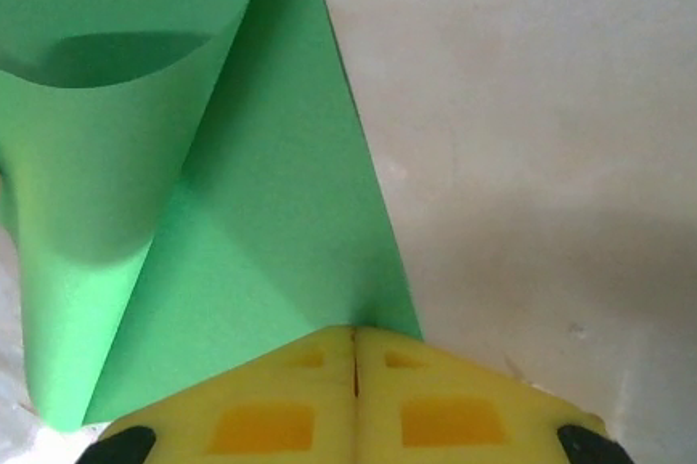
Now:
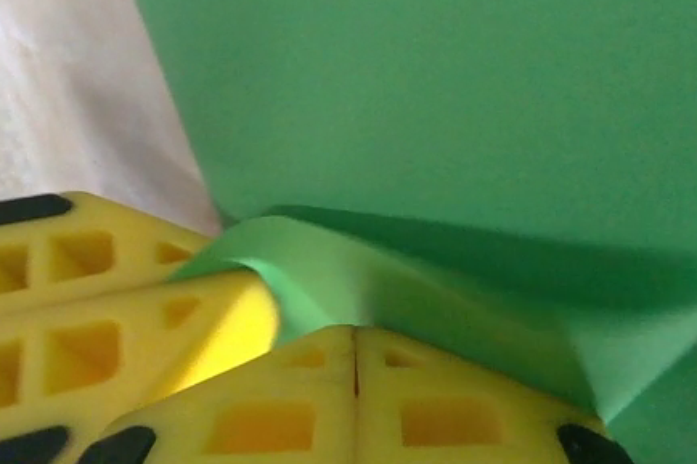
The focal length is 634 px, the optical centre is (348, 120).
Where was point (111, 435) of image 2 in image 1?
on the gripper
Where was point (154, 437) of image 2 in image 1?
on the gripper
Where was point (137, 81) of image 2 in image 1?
out of view
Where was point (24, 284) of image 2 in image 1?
out of view
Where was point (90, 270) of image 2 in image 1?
out of view
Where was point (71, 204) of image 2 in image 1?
out of view
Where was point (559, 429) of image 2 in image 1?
on the gripper
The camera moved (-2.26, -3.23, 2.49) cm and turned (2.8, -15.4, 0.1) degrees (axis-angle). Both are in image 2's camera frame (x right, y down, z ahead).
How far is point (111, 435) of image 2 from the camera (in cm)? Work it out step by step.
In image 1: it moves with the camera, so can't triangulate
Depth ≈ 6.2 cm
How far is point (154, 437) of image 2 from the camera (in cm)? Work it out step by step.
In image 1: it moves with the camera, so can't triangulate
Depth ≈ 6.2 cm
